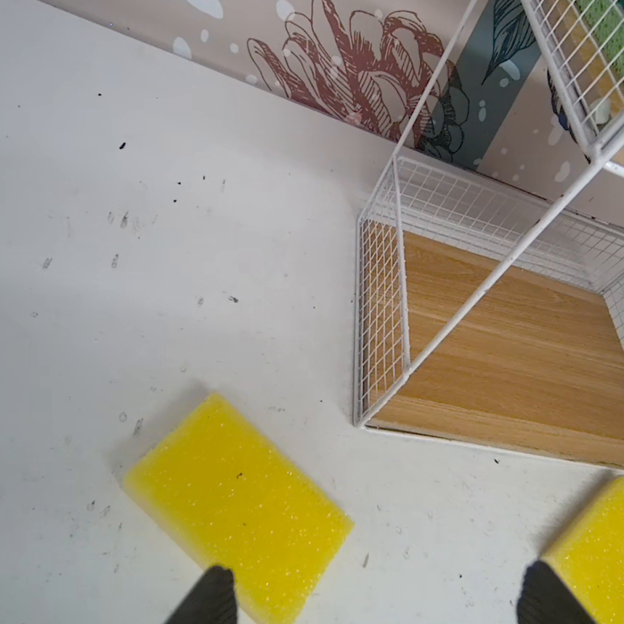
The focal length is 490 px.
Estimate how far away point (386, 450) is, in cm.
35.4
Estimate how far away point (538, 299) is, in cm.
49.7
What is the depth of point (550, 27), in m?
0.229
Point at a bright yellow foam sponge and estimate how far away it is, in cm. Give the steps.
Position in the image: (220, 488)
Edges: (168, 435), (316, 584)
Span in the image = sqrt((316 - 168)^2 + (584 - 435)^2) = 210 px
Actual span: about 11.3 cm
Distance from the camera = focal length * actual span / span in the image = 490 * 11.3 / 210 = 26.4 cm
